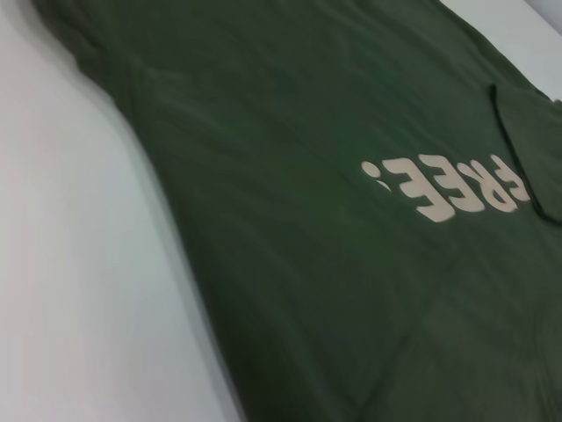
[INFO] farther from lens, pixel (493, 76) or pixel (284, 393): pixel (493, 76)
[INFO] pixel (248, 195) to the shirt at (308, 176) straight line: 0.049 metres
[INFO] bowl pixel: bowl not visible
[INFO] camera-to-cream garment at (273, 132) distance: not visible
